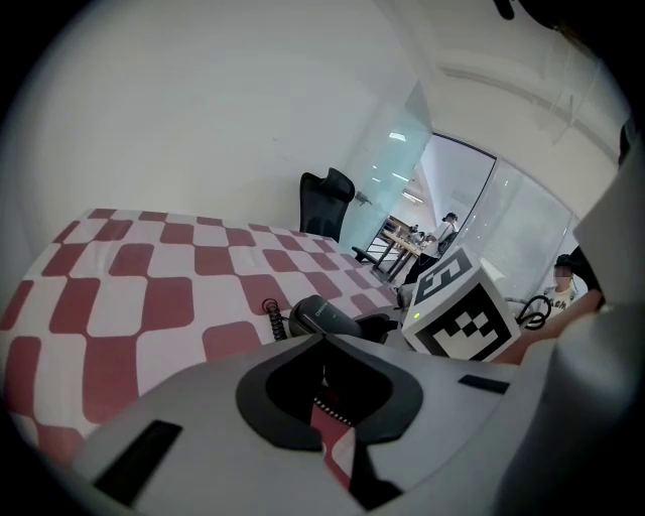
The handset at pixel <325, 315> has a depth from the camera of 6.5 inches.
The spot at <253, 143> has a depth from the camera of 26.5 inches.
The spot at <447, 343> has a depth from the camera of 2.8 inches.
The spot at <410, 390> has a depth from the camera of 1.6 inches.
